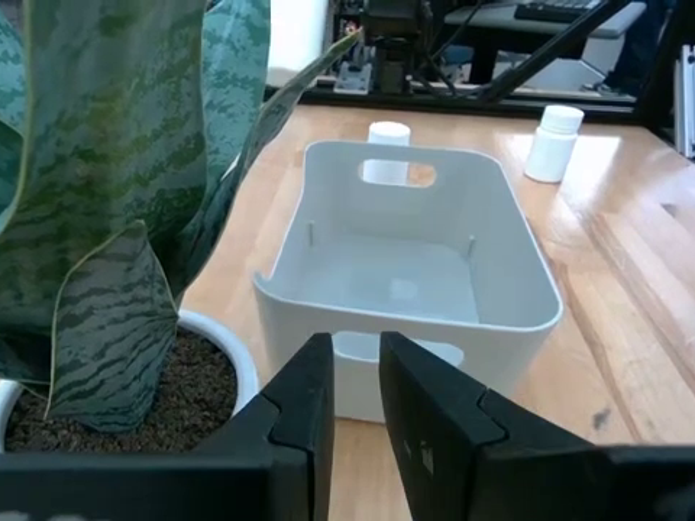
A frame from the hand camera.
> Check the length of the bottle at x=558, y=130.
0.08 meters.
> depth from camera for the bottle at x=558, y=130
0.45 meters.
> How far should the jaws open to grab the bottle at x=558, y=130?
0.04 meters.
